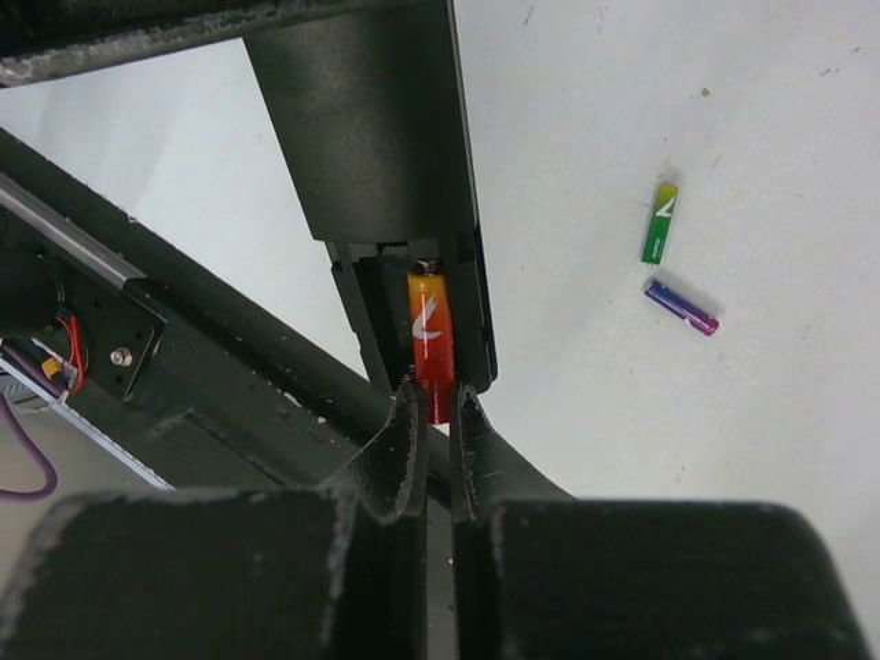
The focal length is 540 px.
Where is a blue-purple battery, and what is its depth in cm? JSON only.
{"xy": [657, 292], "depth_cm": 29.9}
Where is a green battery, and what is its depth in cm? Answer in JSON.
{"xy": [667, 193], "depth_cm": 28.9}
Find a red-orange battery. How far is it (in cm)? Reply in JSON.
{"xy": [429, 299], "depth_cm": 13.3}
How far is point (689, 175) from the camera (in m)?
0.29
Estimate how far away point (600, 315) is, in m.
0.32
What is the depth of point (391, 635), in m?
0.06
